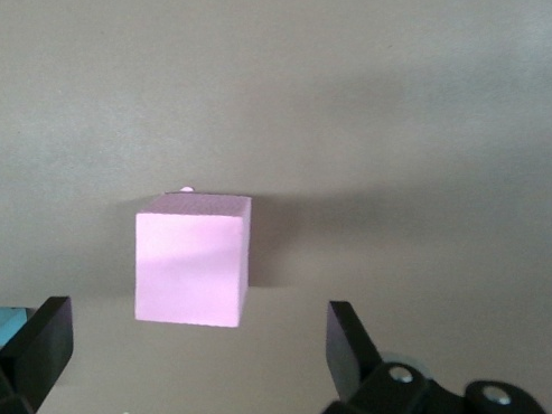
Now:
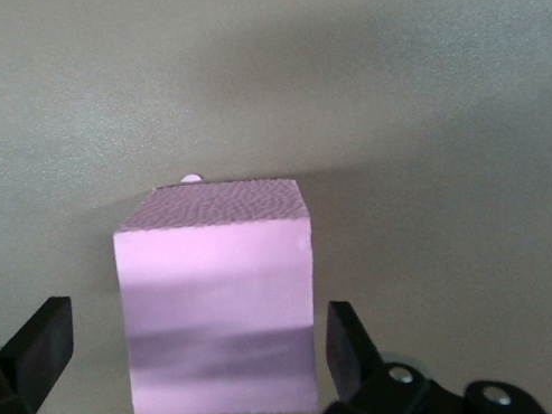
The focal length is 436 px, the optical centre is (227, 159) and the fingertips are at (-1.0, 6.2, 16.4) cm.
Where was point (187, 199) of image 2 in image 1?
[182, 201]
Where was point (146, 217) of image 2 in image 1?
[155, 208]
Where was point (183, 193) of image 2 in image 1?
[180, 197]
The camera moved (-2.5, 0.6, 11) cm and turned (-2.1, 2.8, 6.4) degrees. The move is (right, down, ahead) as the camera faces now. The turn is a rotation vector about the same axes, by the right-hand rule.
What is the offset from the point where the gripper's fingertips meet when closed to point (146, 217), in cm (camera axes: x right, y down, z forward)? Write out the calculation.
Same point in image 1: (155, 208)
Lens distortion: small, but there's too little parallax to triangulate reliably
Depth by eye ≈ 14.7 cm
Right of the camera = (x - centre x) × depth / focal length = (146 - 227) × 14.7 / 436 = -2.7 cm
Down from the camera = (y - centre y) × depth / focal length = (217 - 159) × 14.7 / 436 = 2.0 cm
Offset = (right, down, depth) - fingertips = (-2.7, 2.0, 14.7) - (-1.0, 6.2, 16.4) = (-1.7, -4.2, -1.7) cm
Between the fingers? no
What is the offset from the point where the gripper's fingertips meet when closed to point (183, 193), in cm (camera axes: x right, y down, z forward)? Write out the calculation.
Same point in image 1: (180, 197)
Lens distortion: small
With the camera's turn undone = (180, 197) rotated by (2.1, -2.8, -6.4) degrees = (162, 187)
Shift in x = 162 - 183 = -21 px
Pixels from centre = 162 - 227 = -65 px
Depth = (focal length × move right - pixels from centre × move ahead) / shift = (436 × (-2.5) - (-65) × 11) / (-21) = (-1090 - (-715)) / (-21) = -375 / (-21) = 17.9 cm
Right of the camera = (x - centre x) × depth / focal length = (183 - 227) × 17.9 / 436 = -1.8 cm
Down from the camera = (y - centre y) × depth / focal length = (193 - 159) × 17.9 / 436 = 1.4 cm
Offset = (right, down, depth) - fingertips = (-1.8, 1.4, 17.9) - (-1.0, 6.2, 16.4) = (-0.8, -4.8, 1.5) cm
Between the fingers? no
